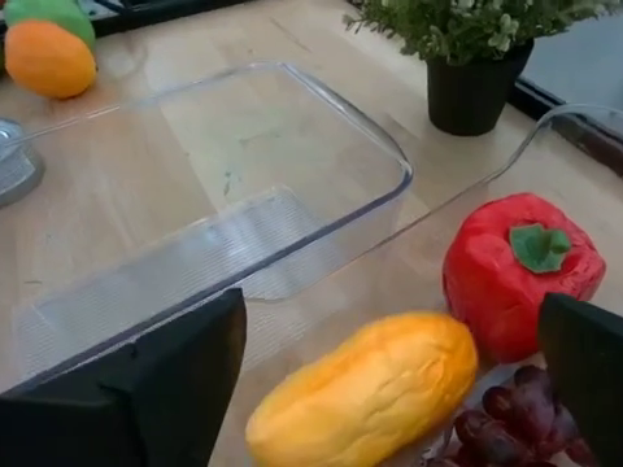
Find the distance between the red pepper @ (523, 271) and the camera.
Options: 128 mm | 261 mm | 374 mm | 183 mm
183 mm
Measure how far the yellow mango @ (367, 387) and the red pepper @ (523, 271) are from each other.
Options: 87 mm | 174 mm | 693 mm | 347 mm
87 mm
Point (243, 165) — depth?
Options: 369 mm | 1633 mm | 3433 mm | 777 mm
369 mm
Can you measure point (431, 372) to point (404, 418)?
Options: 35 mm | 23 mm
23 mm
Could you work out the distance between point (422, 155) and point (423, 432)?
Options: 875 mm | 1662 mm | 461 mm | 243 mm
243 mm
For this photo, is point (453, 427) or point (422, 155) closer to the camera?
Options: point (453, 427) | point (422, 155)
point (453, 427)
